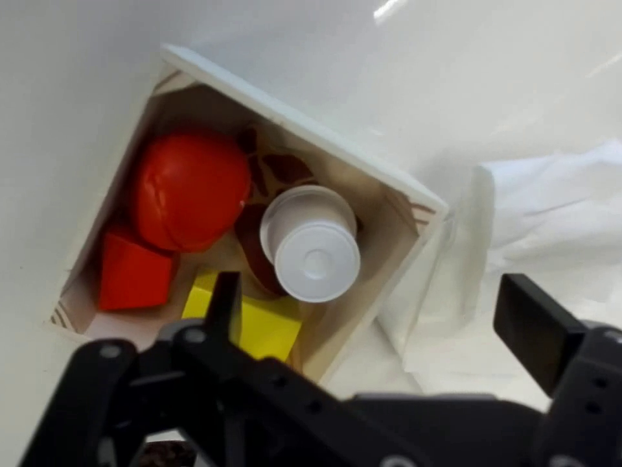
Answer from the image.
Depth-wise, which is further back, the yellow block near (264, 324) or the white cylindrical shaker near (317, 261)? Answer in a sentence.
In terms of distance to the camera, between the yellow block near (264, 324) and the white cylindrical shaker near (317, 261) the larger belongs to the yellow block.
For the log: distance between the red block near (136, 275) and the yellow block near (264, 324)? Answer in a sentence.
The estimated distance from the yellow block near (264, 324) to the red block near (136, 275) is 2.7 inches.
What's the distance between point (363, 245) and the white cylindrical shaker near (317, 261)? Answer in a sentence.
The 3D distance between point (363, 245) and the white cylindrical shaker near (317, 261) comes to 2.3 inches.
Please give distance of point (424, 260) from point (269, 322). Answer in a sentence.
Point (269, 322) lies at a distance from point (424, 260) of about 3.6 inches.
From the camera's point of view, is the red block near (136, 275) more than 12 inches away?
No
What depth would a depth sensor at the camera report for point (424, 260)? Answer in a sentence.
As far as I can tell, point (424, 260) is 10.5 inches from the camera.
